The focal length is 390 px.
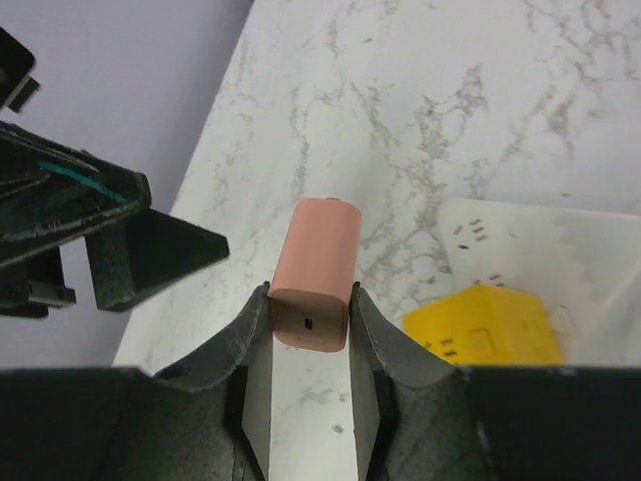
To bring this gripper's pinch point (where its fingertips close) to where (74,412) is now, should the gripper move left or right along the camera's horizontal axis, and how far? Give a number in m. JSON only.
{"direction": "left", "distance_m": 0.018}

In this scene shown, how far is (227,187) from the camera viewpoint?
0.54 meters

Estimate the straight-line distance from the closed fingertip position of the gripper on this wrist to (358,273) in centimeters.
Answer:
22.1

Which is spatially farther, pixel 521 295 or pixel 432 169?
pixel 432 169

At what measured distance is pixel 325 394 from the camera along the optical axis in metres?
0.35

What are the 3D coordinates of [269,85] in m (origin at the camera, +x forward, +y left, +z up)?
(0.550, 0.069, 0.219)

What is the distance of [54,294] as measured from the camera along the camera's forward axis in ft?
0.63

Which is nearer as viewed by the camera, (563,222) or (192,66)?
(563,222)

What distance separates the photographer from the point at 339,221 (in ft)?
0.46

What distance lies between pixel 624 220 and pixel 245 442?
231 millimetres

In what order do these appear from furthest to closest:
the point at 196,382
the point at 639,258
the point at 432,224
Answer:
the point at 432,224
the point at 639,258
the point at 196,382

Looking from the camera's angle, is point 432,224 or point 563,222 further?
point 432,224

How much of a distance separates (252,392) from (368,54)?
1.455ft

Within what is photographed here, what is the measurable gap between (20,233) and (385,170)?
1.002 feet

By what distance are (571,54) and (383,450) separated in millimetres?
350

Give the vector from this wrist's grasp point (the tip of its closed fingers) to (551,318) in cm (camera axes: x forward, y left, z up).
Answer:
(7.6, -13.6, -2.4)

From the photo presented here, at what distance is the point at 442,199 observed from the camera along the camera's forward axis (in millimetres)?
334

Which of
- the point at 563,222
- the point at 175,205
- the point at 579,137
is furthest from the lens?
the point at 175,205

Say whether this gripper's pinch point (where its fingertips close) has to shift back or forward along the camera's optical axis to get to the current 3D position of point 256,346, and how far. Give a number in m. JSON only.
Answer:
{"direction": "back", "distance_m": 0.057}

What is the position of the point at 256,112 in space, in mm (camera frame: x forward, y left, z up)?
(551, 87, 181)

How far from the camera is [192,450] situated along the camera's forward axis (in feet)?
0.17

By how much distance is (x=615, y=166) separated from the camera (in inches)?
10.28

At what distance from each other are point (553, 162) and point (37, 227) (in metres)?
0.32

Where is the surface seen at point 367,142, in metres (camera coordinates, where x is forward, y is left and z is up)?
(0.406, -0.050, 0.102)

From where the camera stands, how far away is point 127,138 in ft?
1.99

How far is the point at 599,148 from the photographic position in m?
0.27

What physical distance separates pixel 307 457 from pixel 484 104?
0.34 meters
